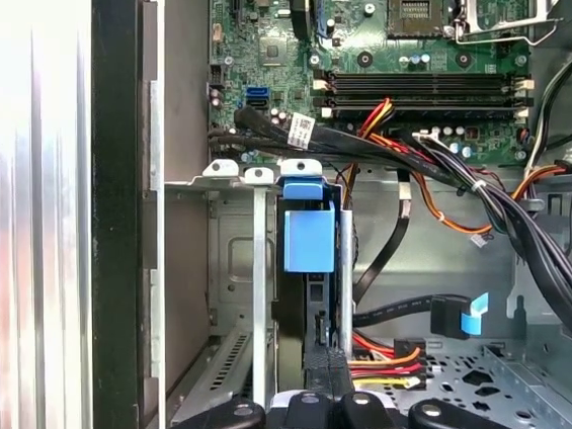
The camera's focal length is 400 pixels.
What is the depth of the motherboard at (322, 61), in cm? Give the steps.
True size ≈ 24.3 cm
Edges: (210, 61), (528, 61)
Size in the image = 528 − 210 = 318 px
Distance = focal length × true size ÷ size in the image = 400 × 24.3 ÷ 318 = 30.6 cm
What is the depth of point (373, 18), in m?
0.306
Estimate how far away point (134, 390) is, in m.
0.157
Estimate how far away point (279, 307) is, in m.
0.176
